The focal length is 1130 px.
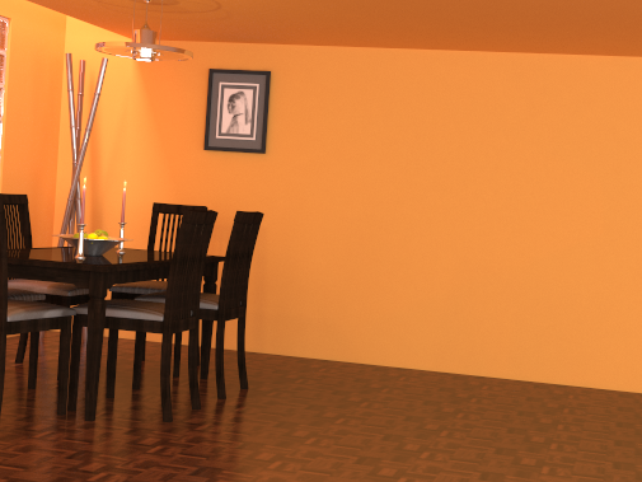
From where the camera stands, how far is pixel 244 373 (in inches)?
200

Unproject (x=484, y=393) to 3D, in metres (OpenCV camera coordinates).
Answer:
(0.79, 0.73, 5.40)

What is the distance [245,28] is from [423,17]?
112cm

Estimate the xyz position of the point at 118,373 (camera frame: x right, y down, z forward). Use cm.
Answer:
(-94, 62, 528)

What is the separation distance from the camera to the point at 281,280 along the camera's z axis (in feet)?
20.5

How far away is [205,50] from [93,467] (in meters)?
3.36

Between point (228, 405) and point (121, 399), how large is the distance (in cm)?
43

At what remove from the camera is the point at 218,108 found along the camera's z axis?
20.7 ft

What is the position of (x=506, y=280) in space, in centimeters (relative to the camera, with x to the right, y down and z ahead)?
(98, 21, 592)

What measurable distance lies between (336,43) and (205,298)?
186 cm

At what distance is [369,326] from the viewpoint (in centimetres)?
612

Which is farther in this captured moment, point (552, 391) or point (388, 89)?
point (388, 89)

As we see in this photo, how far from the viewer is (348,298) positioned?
615cm

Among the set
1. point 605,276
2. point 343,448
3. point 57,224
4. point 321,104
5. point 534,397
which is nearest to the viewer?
point 343,448

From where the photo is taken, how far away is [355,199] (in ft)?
20.1

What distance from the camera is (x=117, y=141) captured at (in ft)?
21.3

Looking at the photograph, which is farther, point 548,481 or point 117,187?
point 117,187

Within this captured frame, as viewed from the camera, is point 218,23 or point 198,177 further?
point 198,177

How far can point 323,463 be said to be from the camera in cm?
374

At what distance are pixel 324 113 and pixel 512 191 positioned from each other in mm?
1112

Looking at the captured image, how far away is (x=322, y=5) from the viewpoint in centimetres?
490

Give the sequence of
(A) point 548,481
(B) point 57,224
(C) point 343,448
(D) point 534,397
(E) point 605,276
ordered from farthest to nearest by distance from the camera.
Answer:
(B) point 57,224
(E) point 605,276
(D) point 534,397
(C) point 343,448
(A) point 548,481

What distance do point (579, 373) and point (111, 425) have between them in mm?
2710
